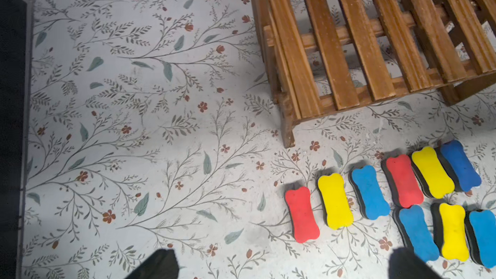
Q1. i need the depth for the red eraser at (306,229)
Answer in cm. Say it as you would aloud.
A1. Thirty-three centimetres.

Q2. For this image, determine the depth of the yellow eraser at (332,184). Answer in cm. Say it as you would aloud.
A2. Thirty-five centimetres.

Q3. Which way should I jog the tool to line it up with the yellow eraser at (332,184), left or right?
A3. Right.

Q4. Which way to the red eraser at (306,229) from the tool tip, left or right?
A4. Right.

